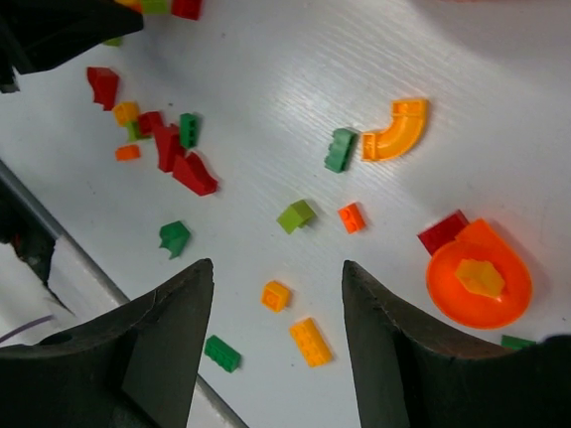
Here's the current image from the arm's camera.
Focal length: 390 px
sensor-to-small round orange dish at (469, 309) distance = 19cm
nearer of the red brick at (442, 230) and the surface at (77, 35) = The red brick at (442, 230)
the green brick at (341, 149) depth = 22cm
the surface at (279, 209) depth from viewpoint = 26cm
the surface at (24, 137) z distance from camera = 44cm
